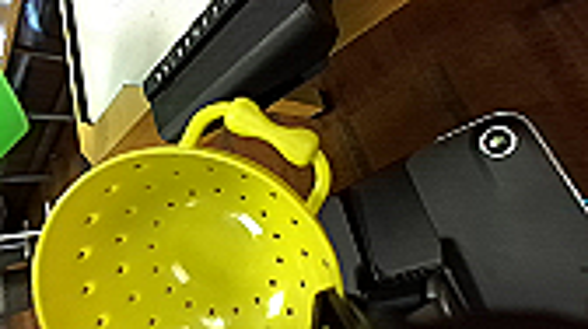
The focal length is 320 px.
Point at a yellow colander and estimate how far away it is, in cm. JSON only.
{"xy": [180, 250], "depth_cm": 17.9}
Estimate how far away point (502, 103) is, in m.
0.79
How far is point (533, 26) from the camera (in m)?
0.74
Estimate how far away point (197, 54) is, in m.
0.30
